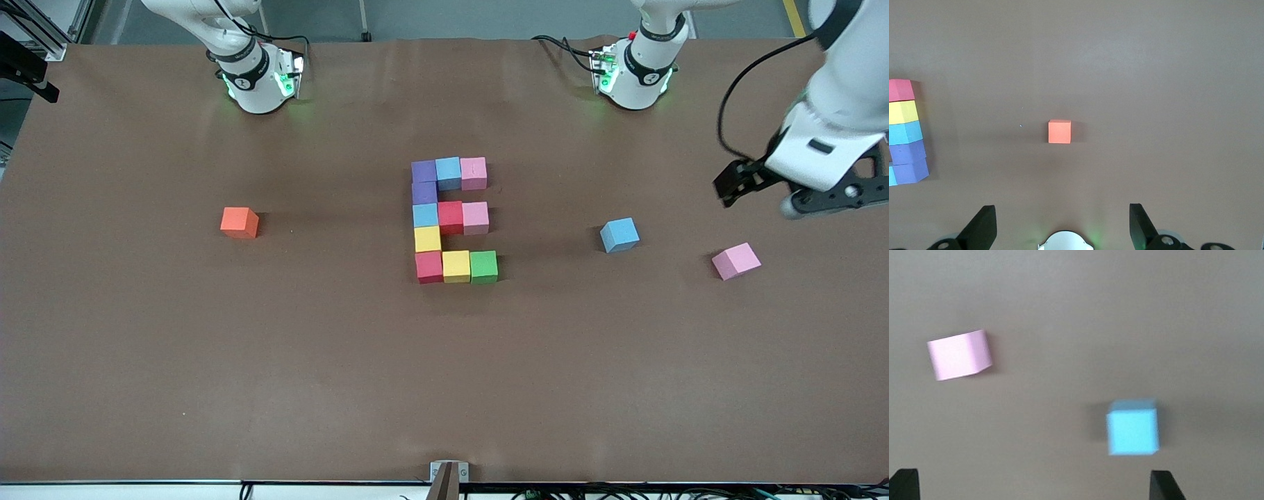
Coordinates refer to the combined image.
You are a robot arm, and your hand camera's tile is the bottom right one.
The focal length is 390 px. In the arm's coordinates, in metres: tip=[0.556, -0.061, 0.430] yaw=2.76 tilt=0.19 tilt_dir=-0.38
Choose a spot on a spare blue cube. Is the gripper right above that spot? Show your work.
Spare blue cube: at (1134, 426)
Spot straight below the gripper: (1107, 360)
Gap right in the picture ~ 0.039 m
Gap up in the picture ~ -0.082 m
Picture right, in the arm's axes = (cos(yaw), sin(yaw)) = (cos(2.76), sin(2.76)) = (-0.928, 0.372)
Picture up, in the arm's axes = (-sin(yaw), cos(yaw)) = (-0.372, -0.928)
Move = gap right * picture right + gap up * picture up = 0.039 * (-0.928, 0.372) + (-0.082) * (-0.372, -0.928) = (-0.006, 0.091) m
Target = tip + move = (0.556, -0.061) + (-0.006, 0.091) = (0.550, 0.030) m
Distance to move = sqrt((-0.006)**2 + 0.091**2) = 0.091 m
Lined up (within 0.02 m)? 0.091 >= 0.02, so no
